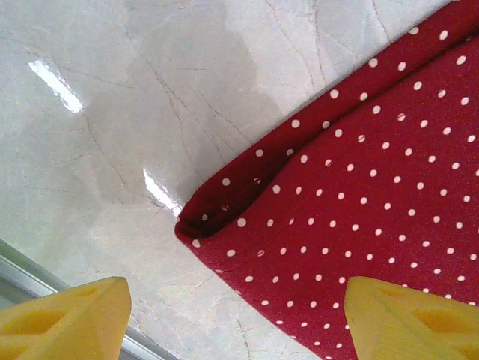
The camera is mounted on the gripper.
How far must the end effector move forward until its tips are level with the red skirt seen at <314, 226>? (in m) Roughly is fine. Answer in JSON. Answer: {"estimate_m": 0.03}
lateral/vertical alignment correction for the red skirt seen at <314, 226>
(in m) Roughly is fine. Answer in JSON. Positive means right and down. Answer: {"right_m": 0.03, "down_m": 0.00}
